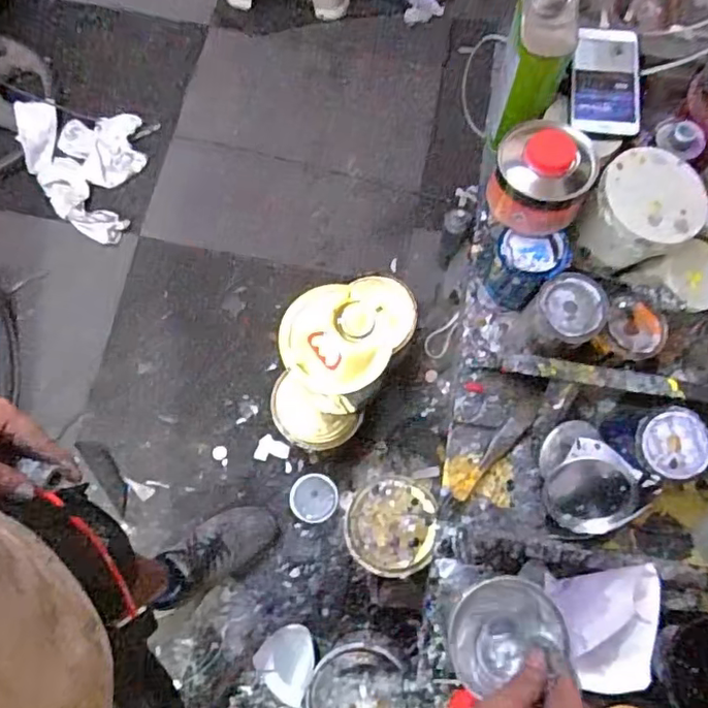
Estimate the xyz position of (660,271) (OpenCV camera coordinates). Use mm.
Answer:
(337, -90, 663)

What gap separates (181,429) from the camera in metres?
1.274

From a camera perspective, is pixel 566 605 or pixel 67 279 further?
pixel 67 279

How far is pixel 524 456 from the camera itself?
688 mm

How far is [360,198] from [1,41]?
102.5cm

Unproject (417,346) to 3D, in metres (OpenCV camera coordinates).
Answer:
(0.138, -0.017, 1.308)

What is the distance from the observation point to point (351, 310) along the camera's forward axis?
0.901 meters

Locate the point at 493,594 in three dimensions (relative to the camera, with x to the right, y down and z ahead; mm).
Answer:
(126, 218, 544)

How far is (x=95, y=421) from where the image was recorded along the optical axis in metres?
1.287

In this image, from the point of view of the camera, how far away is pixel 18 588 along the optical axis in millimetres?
326

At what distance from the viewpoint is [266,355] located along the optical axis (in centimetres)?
129.4

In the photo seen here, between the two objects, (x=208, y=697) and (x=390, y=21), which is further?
(x=390, y=21)

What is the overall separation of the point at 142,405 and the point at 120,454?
0.380 ft

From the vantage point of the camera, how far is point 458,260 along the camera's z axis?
1.268 m

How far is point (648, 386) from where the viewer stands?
0.628 meters

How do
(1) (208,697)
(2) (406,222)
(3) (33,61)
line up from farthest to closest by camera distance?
(3) (33,61) → (2) (406,222) → (1) (208,697)

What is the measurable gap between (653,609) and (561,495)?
0.159 metres

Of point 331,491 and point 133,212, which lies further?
point 133,212

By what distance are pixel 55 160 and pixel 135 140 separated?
18.8 centimetres

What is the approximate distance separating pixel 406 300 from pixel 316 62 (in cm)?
91.5

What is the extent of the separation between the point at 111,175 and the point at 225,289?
1.268 ft

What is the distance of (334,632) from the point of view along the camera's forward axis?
1.165 metres

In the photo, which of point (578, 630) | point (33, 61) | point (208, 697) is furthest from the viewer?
point (33, 61)
